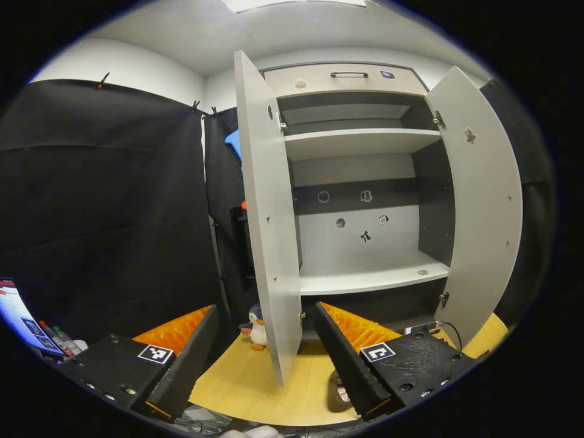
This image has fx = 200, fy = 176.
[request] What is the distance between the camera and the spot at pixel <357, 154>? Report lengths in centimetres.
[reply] 74.3
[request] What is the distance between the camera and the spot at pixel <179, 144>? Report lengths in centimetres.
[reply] 92.0
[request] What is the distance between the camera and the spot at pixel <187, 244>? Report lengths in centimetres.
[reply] 99.1
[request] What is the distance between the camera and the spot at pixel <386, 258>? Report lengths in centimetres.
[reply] 70.8
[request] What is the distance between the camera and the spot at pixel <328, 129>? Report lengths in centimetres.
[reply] 73.9
